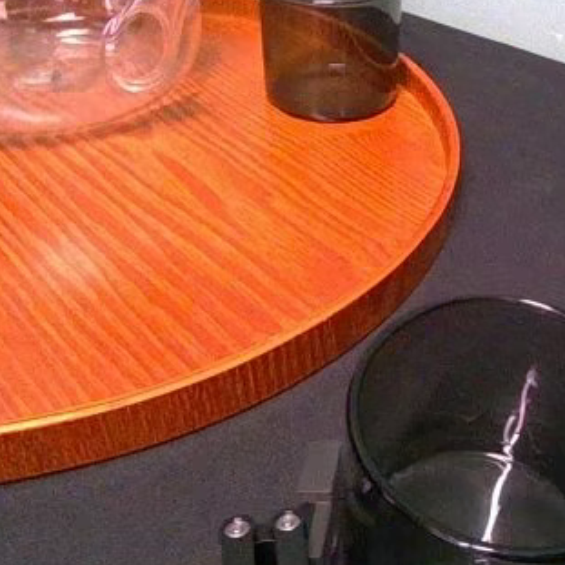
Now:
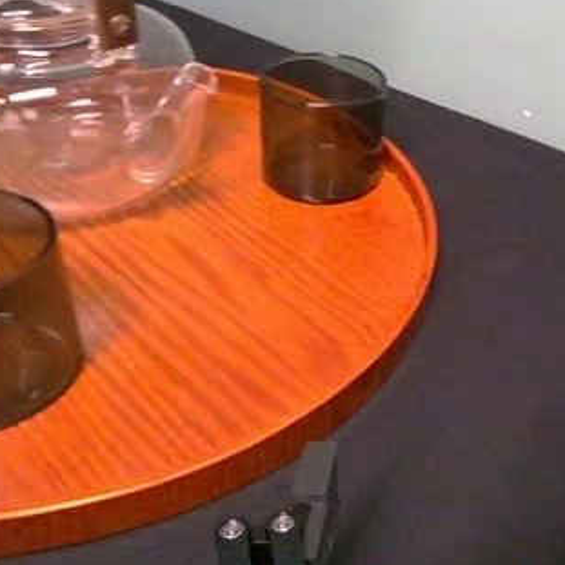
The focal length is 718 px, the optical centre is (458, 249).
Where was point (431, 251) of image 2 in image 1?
[452, 167]
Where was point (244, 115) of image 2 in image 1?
[247, 37]
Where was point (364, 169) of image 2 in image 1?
[379, 88]
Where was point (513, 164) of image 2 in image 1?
[545, 87]
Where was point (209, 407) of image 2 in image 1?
[194, 329]
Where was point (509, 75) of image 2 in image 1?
out of view
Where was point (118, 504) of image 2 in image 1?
[75, 430]
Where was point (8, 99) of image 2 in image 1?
out of view
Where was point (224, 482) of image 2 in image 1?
[205, 410]
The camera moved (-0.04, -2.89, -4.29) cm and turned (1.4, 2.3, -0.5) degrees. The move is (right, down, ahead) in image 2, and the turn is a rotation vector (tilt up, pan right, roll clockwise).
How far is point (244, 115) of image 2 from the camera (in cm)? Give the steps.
In image 1: (247, 37)
Lens distortion: small
Corrected for the turn = (247, 37) rotated by (-1.4, -2.3, 0.5) degrees = (219, 51)
Shift in y = 51 - 115 = -64 px
Pixels from centre = 51 - 249 = -198 px
Depth = (focal length * move down - pixels from centre * move ahead) / shift = (718 * (-2.89) - (-198) * (-4.29)) / (-64) = (-2075.02 - 849.42) / (-64) = -2924.44 / (-64) = 45.7 cm
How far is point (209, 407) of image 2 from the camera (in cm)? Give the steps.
In image 1: (194, 329)
Lens distortion: small
Corrected for the turn = (194, 329) rotated by (-1.4, -2.3, 0.5) degrees = (159, 346)
Shift in y = 346 - 407 = -61 px
Pixels from centre = 346 - 249 = 97 px
Depth = (focal length * move down - pixels from centre * move ahead) / shift = (718 * (-2.89) - 97 * (-4.29)) / (-61) = (-2075.02 - (-416.13)) / (-61) = -1658.89 / (-61) = 27.2 cm
